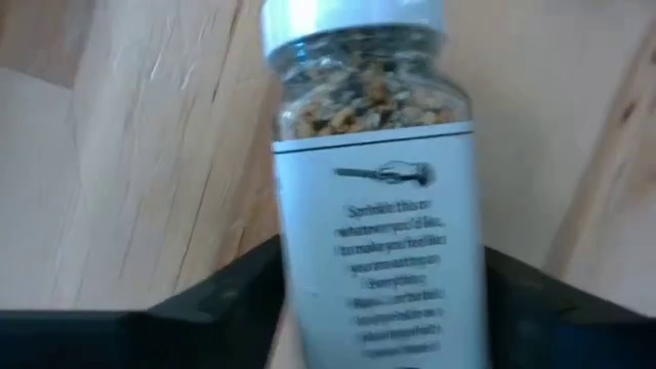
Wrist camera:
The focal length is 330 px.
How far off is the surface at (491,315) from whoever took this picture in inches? Approximately 3.0 inches
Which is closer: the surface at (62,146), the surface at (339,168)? The surface at (339,168)
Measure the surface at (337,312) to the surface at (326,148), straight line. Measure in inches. Approximately 1.4 inches
